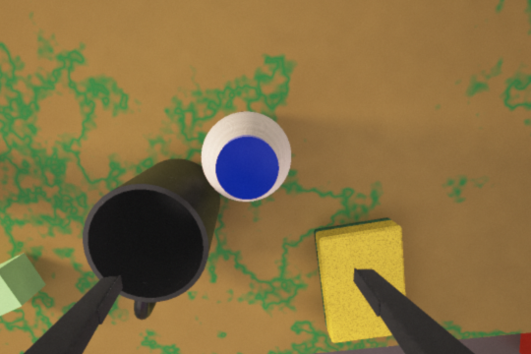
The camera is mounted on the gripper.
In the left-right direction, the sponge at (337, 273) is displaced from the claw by 9cm right.
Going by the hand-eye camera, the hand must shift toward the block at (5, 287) down.
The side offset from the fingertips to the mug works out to 7cm left.
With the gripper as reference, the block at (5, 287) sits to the left.
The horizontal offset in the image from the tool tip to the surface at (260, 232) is 2cm right.
